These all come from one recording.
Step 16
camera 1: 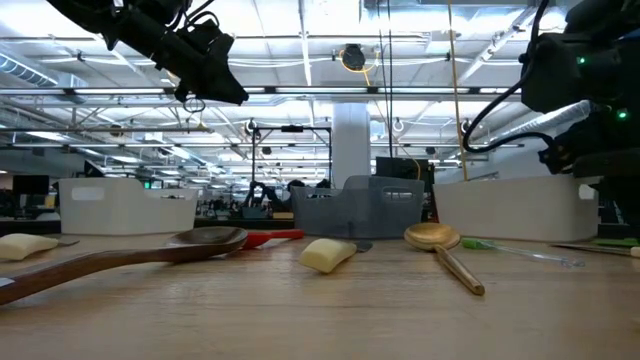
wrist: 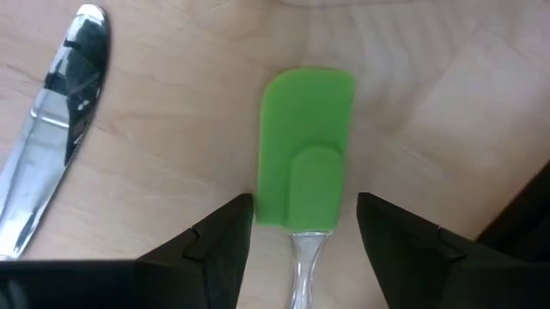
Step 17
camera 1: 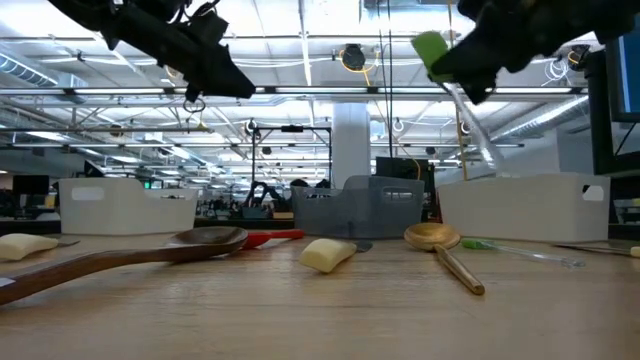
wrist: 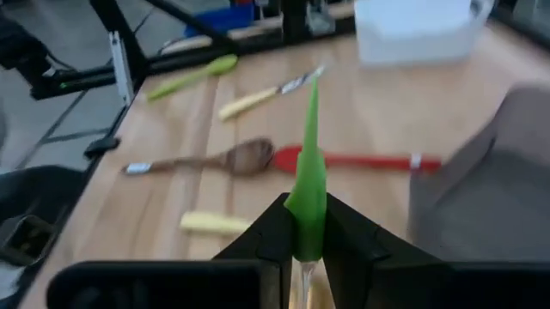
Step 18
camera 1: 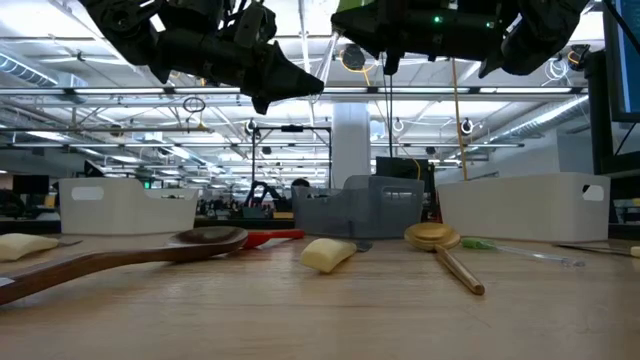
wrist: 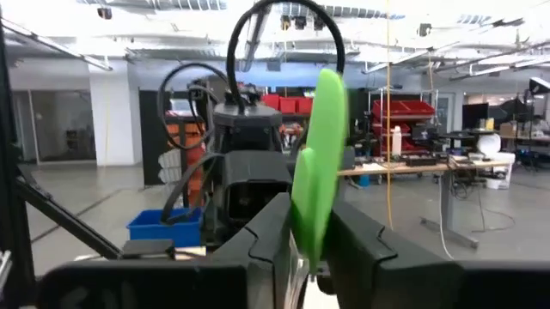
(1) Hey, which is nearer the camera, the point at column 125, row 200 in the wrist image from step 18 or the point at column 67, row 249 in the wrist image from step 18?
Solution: In the comparison between the point at column 125, row 200 in the wrist image from step 18 and the point at column 67, row 249 in the wrist image from step 18, the closer to the camera is the point at column 67, row 249 in the wrist image from step 18.
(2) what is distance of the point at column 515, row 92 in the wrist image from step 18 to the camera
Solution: From the lens, the point at column 515, row 92 in the wrist image from step 18 is about 512.3 cm away.
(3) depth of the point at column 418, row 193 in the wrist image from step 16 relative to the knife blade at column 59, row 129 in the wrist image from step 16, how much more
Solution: Depth-wise, the point at column 418, row 193 in the wrist image from step 16 exceeds the knife blade at column 59, row 129 in the wrist image from step 16 by 2.4 cm.
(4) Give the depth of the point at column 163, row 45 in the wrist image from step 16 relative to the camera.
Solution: Seen from the camera, the point at column 163, row 45 in the wrist image from step 16 lies at a depth of 8.7 cm.
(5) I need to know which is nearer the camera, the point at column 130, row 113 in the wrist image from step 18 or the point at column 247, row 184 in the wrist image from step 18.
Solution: For the point at column 130, row 113 in the wrist image from step 18 versus the point at column 247, row 184 in the wrist image from step 18, closer to the camera is the point at column 247, row 184 in the wrist image from step 18.
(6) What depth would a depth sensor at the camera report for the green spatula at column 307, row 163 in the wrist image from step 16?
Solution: The depth of the green spatula at column 307, row 163 in the wrist image from step 16 is 9.8 cm.
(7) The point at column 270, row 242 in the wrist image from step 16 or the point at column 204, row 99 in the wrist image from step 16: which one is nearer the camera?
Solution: Depth-wise, of the point at column 270, row 242 in the wrist image from step 16 and the point at column 204, row 99 in the wrist image from step 16, the nearer is the point at column 204, row 99 in the wrist image from step 16.
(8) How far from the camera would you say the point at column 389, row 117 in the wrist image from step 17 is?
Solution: The depth at the point at column 389, row 117 in the wrist image from step 17 is 39.5 cm.
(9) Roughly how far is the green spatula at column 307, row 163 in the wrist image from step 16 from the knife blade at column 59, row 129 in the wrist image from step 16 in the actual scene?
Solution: Going straight from the green spatula at column 307, row 163 in the wrist image from step 16 to the knife blade at column 59, row 129 in the wrist image from step 16 covers 8.4 cm.
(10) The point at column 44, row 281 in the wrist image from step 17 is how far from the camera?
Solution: The depth at the point at column 44, row 281 in the wrist image from step 17 is 31.2 cm.
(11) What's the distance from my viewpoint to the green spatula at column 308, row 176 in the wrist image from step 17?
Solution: Judging by eye, the green spatula at column 308, row 176 in the wrist image from step 17 is 8.4 cm from the camera.
